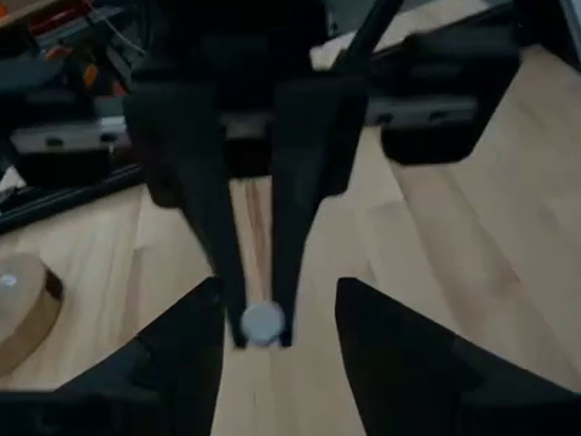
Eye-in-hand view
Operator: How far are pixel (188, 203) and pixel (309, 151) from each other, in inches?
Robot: roughly 1.6 in
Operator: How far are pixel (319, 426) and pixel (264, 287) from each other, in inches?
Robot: roughly 5.1 in
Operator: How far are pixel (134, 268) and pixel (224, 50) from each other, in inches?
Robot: roughly 14.0 in
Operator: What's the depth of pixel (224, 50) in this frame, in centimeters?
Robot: Maybe 15.5 cm.
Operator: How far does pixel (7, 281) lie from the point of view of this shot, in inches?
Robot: Roughly 18.1 in from the viewpoint.
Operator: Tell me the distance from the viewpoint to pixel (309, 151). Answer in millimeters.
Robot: 142 mm or so.
